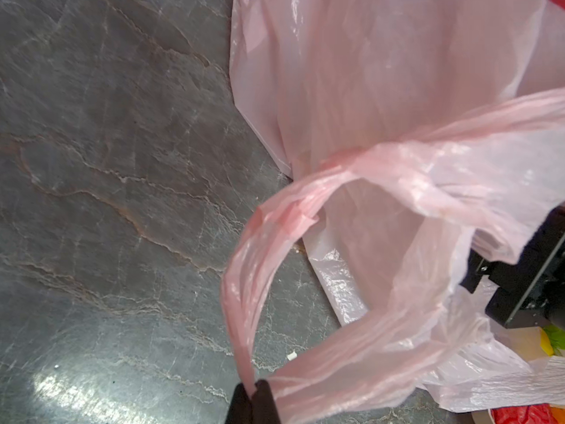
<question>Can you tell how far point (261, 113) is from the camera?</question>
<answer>Estimated at 21.3 cm.</answer>
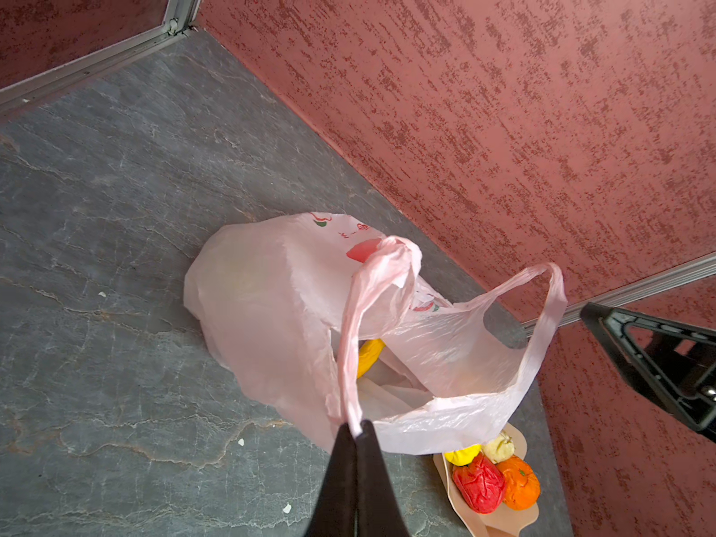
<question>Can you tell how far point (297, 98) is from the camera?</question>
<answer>Estimated at 63.7 cm.</answer>
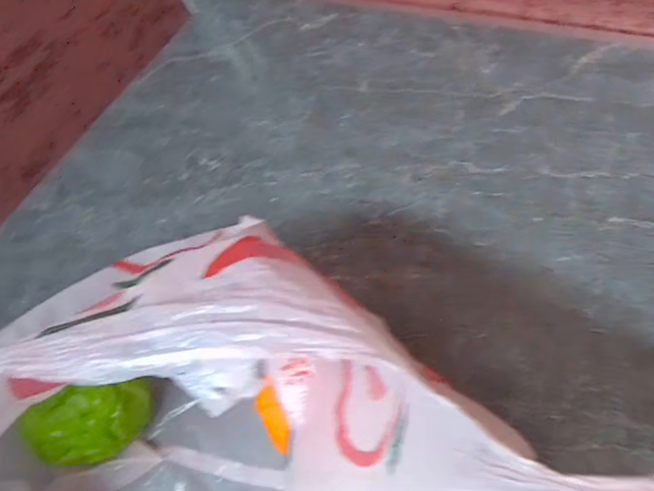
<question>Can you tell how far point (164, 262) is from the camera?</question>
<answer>Estimated at 39.1 cm.</answer>
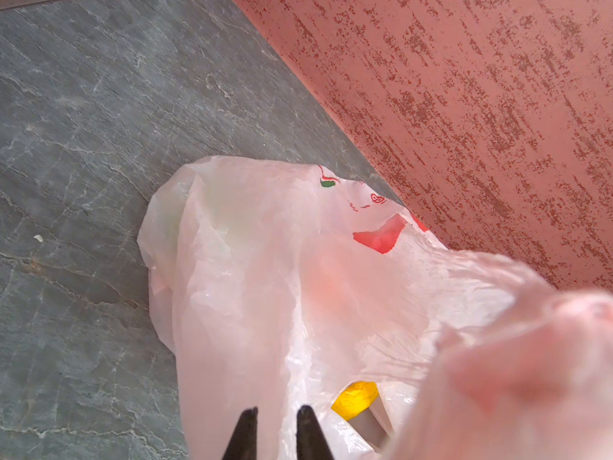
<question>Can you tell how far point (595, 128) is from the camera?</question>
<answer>Estimated at 53.6 cm.</answer>
